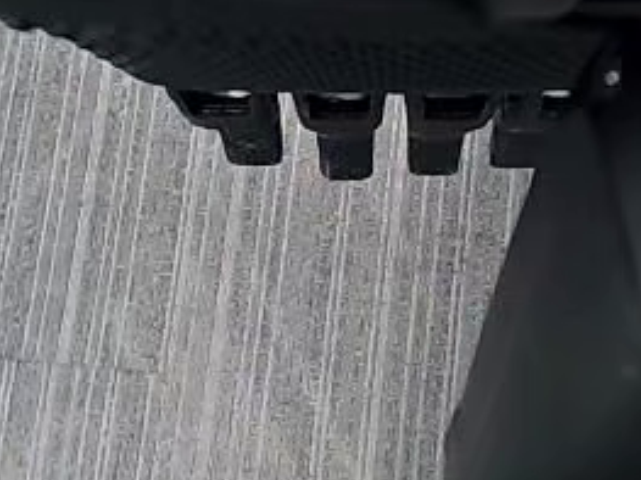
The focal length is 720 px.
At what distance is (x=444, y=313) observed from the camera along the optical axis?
64.5 cm

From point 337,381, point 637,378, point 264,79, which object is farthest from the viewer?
point 337,381

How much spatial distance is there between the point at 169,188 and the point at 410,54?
698 mm

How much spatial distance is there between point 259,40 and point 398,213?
614 millimetres

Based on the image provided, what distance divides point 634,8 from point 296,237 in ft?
2.122

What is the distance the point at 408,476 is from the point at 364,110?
0.565 m

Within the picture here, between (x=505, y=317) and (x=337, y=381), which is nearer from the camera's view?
(x=505, y=317)

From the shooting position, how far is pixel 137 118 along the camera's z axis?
0.771 meters

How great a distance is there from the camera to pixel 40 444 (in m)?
0.720

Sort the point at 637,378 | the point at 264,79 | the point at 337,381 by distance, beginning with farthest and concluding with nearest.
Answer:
the point at 337,381, the point at 264,79, the point at 637,378

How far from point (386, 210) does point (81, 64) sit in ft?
1.209

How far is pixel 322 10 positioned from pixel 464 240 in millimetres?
610

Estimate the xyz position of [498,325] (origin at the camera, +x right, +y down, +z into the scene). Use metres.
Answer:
(0.018, 0.008, 0.069)

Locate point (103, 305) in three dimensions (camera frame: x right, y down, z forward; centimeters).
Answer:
(-21.1, 6.7, 73.5)

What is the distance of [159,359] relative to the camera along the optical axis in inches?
27.88

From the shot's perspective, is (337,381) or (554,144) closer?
(554,144)

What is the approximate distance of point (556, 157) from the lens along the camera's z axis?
6.2cm

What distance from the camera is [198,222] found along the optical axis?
0.728 meters

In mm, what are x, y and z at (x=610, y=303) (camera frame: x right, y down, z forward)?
(21, 5, 51)

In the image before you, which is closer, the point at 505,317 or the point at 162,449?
the point at 505,317

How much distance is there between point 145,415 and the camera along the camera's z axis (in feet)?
2.295

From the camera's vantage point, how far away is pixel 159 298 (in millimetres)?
722

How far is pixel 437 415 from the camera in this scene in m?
0.627
